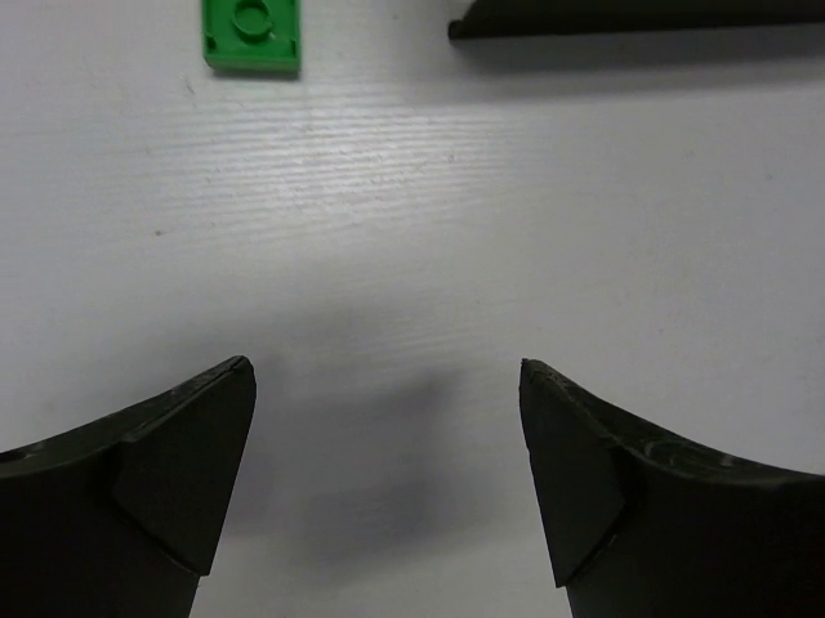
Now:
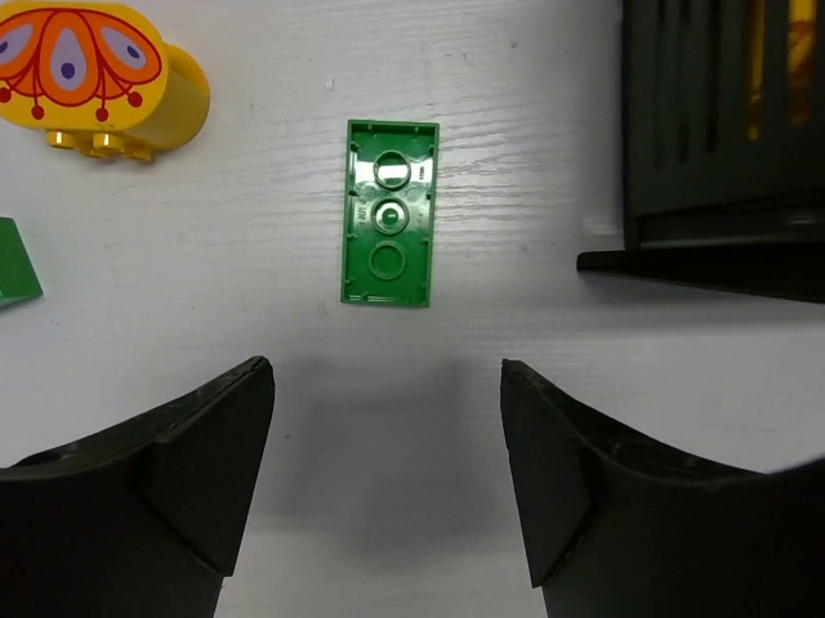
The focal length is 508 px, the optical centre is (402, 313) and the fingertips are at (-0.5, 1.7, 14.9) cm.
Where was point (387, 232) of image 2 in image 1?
out of view
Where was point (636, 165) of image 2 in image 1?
out of view
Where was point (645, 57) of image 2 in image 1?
out of view
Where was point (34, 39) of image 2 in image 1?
out of view
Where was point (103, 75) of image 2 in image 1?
out of view
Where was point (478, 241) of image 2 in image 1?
[347, 4]
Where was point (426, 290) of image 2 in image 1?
[296, 44]
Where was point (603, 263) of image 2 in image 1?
[476, 19]
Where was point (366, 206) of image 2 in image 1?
out of view
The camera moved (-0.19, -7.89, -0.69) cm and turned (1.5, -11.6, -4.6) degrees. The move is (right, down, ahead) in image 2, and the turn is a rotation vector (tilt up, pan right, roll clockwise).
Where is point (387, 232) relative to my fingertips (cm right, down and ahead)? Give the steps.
Same point in image 1: out of view, so can't triangulate
Depth ≈ 18.1 cm
Right of the camera = (x − centre x) × depth ÷ focal length = (387 − 402) × 18.1 ÷ 508 = -0.5 cm
Down from the camera = (y − centre y) × depth ÷ focal length = (232 − 313) × 18.1 ÷ 508 = -2.9 cm
From the fingertips = (right, down, depth) − fingertips = (-0.5, -2.9, 18.1) − (-0.5, 1.7, 14.9) = (0.0, -4.6, 3.2) cm
Between the fingers? no
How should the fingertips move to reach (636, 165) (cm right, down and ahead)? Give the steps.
Same point in image 1: out of view, so can't triangulate
Depth ≈ 15.5 cm
Right of the camera = (x − centre x) × depth ÷ focal length = (636 − 402) × 15.5 ÷ 508 = 7.1 cm
Down from the camera = (y − centre y) × depth ÷ focal length = (165 − 313) × 15.5 ÷ 508 = -4.5 cm
From the fingertips = (right, down, depth) − fingertips = (7.1, -4.5, 15.5) − (-0.5, 1.7, 14.9) = (7.6, -6.2, 0.6) cm
Between the fingers? no
